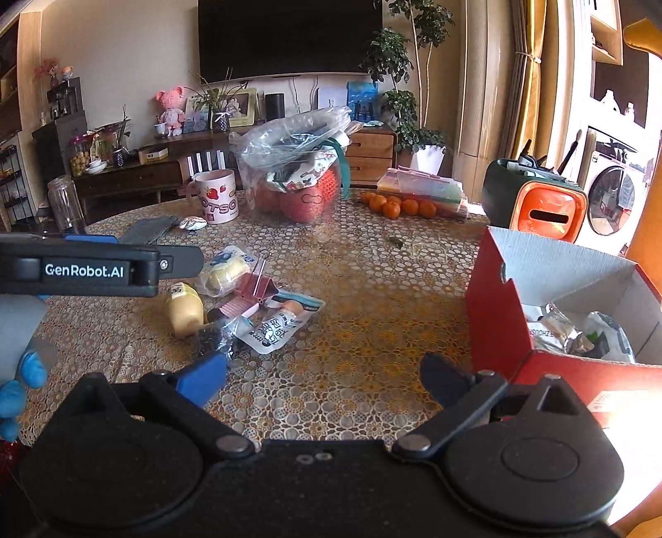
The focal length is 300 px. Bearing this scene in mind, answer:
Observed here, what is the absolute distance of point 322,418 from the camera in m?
0.26

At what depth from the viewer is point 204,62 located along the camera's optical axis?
1566mm

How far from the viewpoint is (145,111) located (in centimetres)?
180.9

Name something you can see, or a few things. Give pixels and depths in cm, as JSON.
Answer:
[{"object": "red cardboard box", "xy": [497, 315], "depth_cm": 26.1}]

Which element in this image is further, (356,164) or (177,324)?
(356,164)

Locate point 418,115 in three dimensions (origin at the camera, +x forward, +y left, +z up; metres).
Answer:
(1.646, -0.585, 1.032)

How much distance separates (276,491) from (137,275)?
0.13m

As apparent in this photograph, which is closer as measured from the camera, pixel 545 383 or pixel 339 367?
pixel 545 383

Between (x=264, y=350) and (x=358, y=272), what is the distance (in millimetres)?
205

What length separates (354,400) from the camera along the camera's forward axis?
27.6 centimetres

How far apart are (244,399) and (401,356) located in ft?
0.55

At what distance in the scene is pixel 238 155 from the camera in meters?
0.53

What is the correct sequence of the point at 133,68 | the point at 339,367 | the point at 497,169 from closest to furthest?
the point at 339,367
the point at 497,169
the point at 133,68

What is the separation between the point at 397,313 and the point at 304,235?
0.24 m

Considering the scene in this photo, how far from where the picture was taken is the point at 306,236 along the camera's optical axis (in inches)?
21.22

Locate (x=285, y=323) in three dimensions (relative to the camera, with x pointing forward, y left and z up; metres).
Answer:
(0.338, 0.043, -0.045)

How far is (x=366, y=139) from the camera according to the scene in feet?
5.31

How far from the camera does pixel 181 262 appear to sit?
7.07 inches
